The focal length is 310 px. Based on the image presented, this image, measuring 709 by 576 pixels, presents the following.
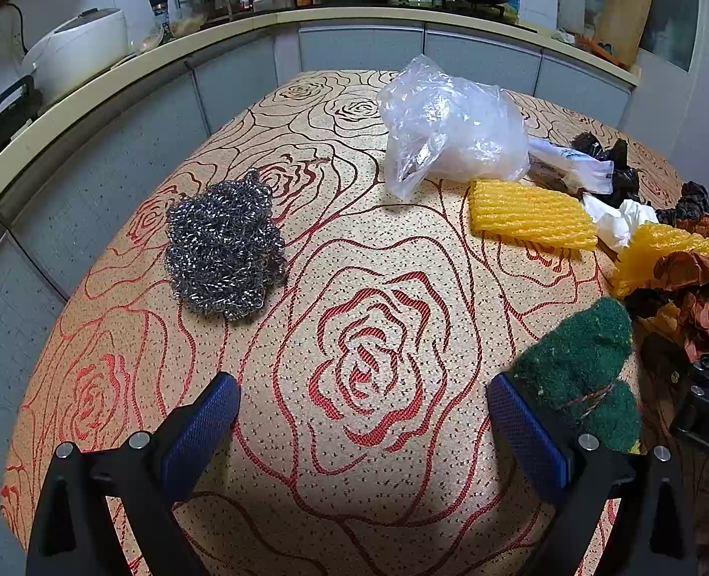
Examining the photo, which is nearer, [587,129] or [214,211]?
[214,211]

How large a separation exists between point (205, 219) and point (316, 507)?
0.388ft

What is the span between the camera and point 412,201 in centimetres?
18.2

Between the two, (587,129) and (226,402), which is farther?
(587,129)

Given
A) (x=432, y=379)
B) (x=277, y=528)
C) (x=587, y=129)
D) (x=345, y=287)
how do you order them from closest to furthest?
1. (x=277, y=528)
2. (x=432, y=379)
3. (x=345, y=287)
4. (x=587, y=129)

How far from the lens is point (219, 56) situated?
47.2 centimetres

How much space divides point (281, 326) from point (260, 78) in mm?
839

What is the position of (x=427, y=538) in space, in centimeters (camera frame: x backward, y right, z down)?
(-7.8, 2.4, 8.5)

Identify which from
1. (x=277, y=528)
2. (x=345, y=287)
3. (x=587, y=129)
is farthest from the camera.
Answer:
(x=587, y=129)

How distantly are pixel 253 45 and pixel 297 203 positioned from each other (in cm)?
73.8

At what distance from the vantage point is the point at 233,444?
0.10 m

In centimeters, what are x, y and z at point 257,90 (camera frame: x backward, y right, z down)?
(-68.3, -26.5, -53.1)

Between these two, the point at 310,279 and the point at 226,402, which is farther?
the point at 310,279

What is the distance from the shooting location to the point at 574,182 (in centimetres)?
16.4

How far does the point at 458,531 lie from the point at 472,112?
202 millimetres

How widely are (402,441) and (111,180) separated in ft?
1.48

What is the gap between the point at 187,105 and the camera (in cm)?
43.2

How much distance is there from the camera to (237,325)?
0.13 metres

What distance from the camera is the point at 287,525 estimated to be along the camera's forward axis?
82mm

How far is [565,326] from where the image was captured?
90 mm

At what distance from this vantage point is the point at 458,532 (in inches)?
3.06

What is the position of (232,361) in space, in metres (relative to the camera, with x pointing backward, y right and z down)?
(-0.121, -0.051, 0.031)

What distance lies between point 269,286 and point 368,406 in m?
0.07
